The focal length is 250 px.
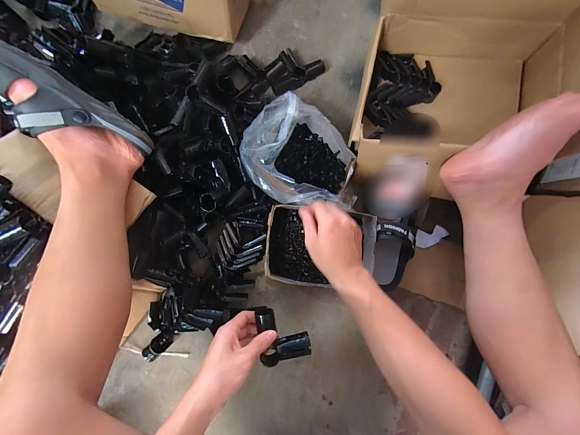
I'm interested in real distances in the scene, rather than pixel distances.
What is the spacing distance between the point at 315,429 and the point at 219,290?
0.368 metres

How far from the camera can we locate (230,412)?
20.85 inches

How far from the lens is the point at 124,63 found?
0.454 metres

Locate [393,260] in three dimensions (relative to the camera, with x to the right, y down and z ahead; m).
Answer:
(0.226, 0.094, 0.548)

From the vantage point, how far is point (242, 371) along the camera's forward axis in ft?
1.068

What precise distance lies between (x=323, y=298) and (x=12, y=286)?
1.722 feet

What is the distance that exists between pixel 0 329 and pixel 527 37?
1.042 m

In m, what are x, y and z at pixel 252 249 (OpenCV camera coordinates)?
(-0.074, 0.065, 0.502)

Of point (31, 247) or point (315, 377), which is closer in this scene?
point (31, 247)

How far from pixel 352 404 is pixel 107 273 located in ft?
1.798

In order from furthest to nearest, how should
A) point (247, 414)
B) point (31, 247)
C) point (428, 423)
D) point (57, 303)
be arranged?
point (247, 414) > point (31, 247) > point (57, 303) > point (428, 423)

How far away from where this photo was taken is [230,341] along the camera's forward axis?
351 mm

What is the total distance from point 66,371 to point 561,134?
2.334 ft

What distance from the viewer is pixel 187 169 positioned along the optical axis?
18.95 inches

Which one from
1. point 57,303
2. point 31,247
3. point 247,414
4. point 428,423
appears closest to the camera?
point 428,423

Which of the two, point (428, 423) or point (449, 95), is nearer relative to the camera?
point (428, 423)

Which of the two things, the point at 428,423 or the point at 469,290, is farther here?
the point at 469,290

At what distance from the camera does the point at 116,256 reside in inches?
15.12

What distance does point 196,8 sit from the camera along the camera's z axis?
498mm

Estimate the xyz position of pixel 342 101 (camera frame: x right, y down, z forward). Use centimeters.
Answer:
(12.9, -28.5, 61.7)

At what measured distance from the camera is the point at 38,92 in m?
0.334

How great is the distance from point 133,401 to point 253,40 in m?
0.844

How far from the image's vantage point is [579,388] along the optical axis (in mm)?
322
